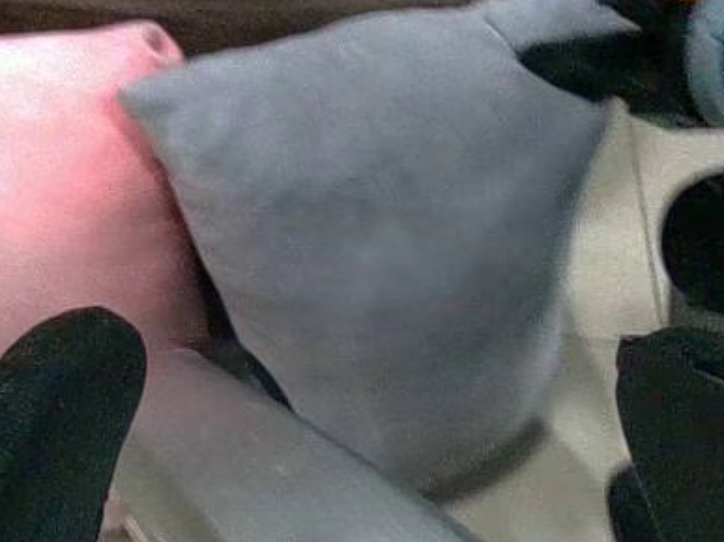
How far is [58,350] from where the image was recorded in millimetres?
80

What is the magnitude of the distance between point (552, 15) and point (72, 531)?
0.36 m

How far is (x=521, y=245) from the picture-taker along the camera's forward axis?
42.3cm

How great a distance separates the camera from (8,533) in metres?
0.06

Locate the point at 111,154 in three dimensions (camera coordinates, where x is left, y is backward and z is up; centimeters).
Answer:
(12.0, -35.8, 5.6)

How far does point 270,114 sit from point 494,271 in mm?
155

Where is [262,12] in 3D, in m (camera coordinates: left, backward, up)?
(0.052, -0.401, 0.136)

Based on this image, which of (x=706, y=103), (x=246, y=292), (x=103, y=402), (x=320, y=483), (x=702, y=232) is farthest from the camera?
(x=702, y=232)

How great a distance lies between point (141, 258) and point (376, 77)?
15.5cm

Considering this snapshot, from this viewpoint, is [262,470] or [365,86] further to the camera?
[365,86]

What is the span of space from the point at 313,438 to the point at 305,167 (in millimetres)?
147

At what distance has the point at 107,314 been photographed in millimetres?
97

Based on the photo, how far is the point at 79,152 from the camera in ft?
1.15

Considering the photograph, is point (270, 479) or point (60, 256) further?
point (60, 256)

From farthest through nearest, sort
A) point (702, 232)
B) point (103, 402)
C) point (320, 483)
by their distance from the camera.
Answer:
point (702, 232) → point (320, 483) → point (103, 402)

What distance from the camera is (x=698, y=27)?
33.0cm

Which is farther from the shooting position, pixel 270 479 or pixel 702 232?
pixel 702 232

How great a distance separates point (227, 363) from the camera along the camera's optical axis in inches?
13.18

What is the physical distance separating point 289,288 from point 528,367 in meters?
0.19

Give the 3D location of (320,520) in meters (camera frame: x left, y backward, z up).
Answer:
(0.012, -0.221, -0.073)

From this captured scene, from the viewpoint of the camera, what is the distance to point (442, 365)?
46.1 centimetres

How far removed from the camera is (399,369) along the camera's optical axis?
45.3 cm

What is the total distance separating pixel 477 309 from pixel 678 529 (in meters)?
0.35
